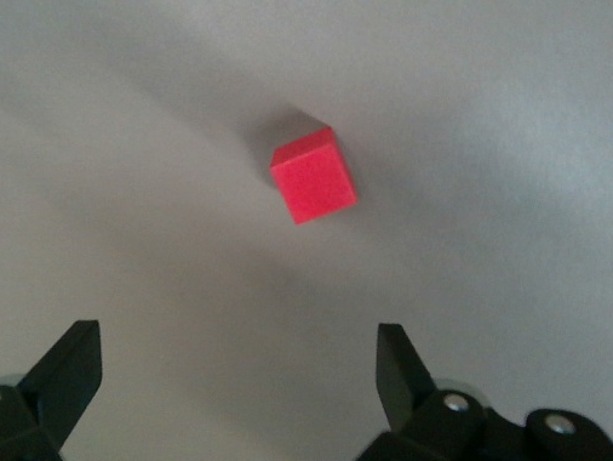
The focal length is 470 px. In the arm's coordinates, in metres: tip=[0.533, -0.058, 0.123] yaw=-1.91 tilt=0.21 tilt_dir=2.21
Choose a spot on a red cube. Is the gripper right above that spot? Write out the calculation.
Red cube: pixel (314, 177)
Spot straight below the gripper: (270, 243)
Error right in the picture ≈ 0.024 m
Error up in the picture ≈ 0.044 m
Picture right, in the arm's axes = (cos(yaw), sin(yaw)) = (cos(-1.91), sin(-1.91)) = (-0.333, -0.943)
Picture up, in the arm's axes = (-sin(yaw), cos(yaw)) = (0.943, -0.333)
Move = error right · picture right + error up · picture up = 0.024 · (-0.333, -0.943) + 0.044 · (0.943, -0.333) = (0.033, -0.037) m
Goal = tip + move = (0.533, -0.058) + (0.033, -0.037) = (0.566, -0.095) m
Distance to move = √(0.033² + (-0.037)²) = 0.050 m
Lined up (within 0.02 m)? 0.050 ≥ 0.02, so no
